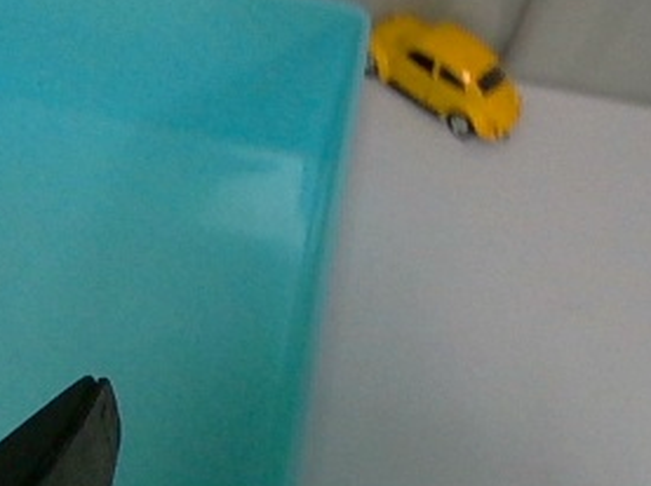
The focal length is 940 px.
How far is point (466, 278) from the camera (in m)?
0.47
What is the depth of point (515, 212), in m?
0.51
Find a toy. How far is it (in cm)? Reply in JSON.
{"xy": [440, 66], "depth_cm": 52.1}
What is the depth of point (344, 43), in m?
0.44
